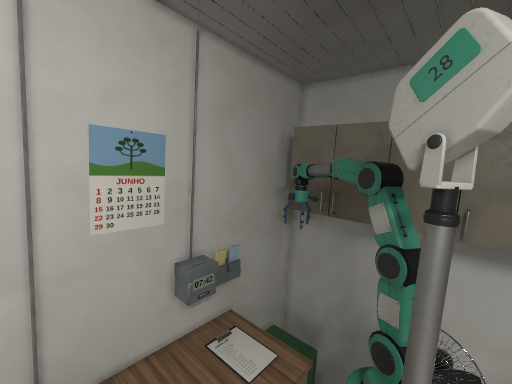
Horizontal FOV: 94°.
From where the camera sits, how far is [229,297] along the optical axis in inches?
61.42

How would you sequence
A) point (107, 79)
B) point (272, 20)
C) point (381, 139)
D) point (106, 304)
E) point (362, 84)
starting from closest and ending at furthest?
point (107, 79) < point (106, 304) < point (272, 20) < point (381, 139) < point (362, 84)

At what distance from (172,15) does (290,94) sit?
0.971 meters

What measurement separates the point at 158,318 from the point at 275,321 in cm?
116.2

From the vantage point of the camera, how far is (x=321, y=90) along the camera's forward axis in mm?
1808

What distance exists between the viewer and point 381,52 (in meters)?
1.308

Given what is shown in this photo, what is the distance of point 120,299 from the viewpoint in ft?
3.402

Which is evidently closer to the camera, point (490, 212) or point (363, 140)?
point (490, 212)

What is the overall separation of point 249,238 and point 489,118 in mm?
1390

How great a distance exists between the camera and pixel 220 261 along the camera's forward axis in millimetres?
1379

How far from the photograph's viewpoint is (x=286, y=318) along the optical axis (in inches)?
83.16

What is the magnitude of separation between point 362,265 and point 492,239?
0.772 meters

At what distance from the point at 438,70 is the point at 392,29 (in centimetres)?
85.0

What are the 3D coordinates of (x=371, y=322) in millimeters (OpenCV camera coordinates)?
(792, 895, 1646)

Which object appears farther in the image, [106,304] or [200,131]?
[200,131]

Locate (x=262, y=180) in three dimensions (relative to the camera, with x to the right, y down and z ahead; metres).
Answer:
(0.045, -0.080, 1.671)

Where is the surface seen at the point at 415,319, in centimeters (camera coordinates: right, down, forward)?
(33.7, 26.9, 50.6)

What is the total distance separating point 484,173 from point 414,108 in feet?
2.673

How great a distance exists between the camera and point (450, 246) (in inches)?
18.41

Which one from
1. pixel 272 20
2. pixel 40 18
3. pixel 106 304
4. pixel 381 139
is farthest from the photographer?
pixel 381 139

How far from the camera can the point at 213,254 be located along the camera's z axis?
1410 mm

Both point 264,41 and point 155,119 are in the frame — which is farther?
point 264,41

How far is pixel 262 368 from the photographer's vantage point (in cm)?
112.5
